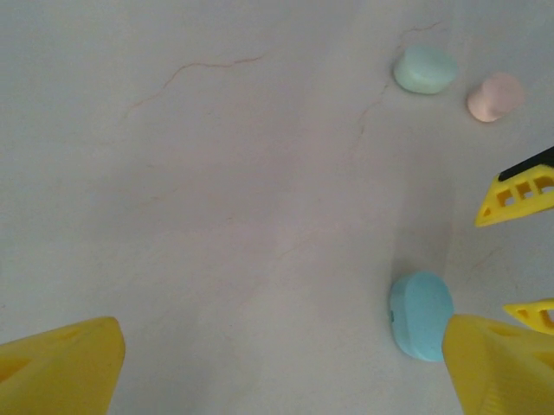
Input: Identify whichever of the spot at pixel (495, 133) and the spot at pixel (504, 364) lies farther from the camera.
Output: My answer is the spot at pixel (495, 133).
Input: Identify whichever of the spot at pixel (364, 15) and the spot at pixel (251, 355) lies farther from the camera.
Output: My answer is the spot at pixel (364, 15).
Input: Identify whichever of the spot at pixel (351, 284) and the spot at pixel (431, 25) lies farther from the camera.
Output: My answer is the spot at pixel (431, 25).
Input: Using depth, how far is the spot at pixel (251, 355) from the spot at pixel (364, 15)?
Output: I'd say 33.9cm.
Input: How far into the scene is the spot at pixel (203, 296), counting from the camera?
Output: The spot at pixel (203, 296) sits about 21.8cm away.
Input: How long would a straight line from the spot at pixel (504, 364) to the spot at pixel (351, 284) be?
Output: Approximately 18.2cm.
Input: What distance separates the spot at pixel (495, 133) from the spot at pixel (203, 296)?
Output: The distance is about 32.9cm.
